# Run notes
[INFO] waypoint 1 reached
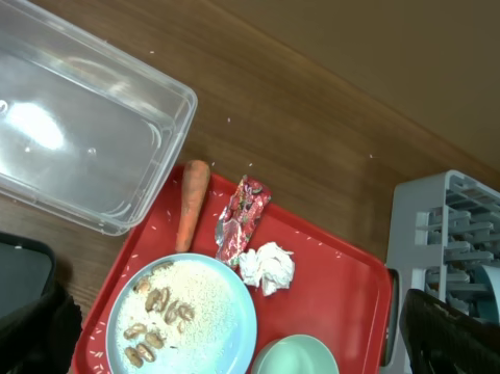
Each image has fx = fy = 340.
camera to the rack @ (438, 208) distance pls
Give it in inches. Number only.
20.8
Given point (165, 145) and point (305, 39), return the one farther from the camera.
point (305, 39)
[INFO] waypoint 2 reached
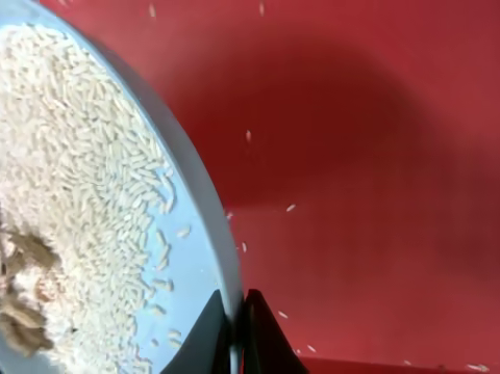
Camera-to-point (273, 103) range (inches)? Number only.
8.1
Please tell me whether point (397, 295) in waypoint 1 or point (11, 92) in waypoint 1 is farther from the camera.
point (397, 295) in waypoint 1
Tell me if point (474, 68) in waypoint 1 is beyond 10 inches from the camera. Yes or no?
Yes
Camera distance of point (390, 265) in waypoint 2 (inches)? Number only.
8.5
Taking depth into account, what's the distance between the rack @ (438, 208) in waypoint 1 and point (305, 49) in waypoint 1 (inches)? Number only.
13.9
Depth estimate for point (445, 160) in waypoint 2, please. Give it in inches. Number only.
7.6
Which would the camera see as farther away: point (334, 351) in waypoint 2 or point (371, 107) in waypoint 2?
point (334, 351) in waypoint 2
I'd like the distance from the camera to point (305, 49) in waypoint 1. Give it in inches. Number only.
24.4
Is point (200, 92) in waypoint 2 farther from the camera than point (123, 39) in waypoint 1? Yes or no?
No
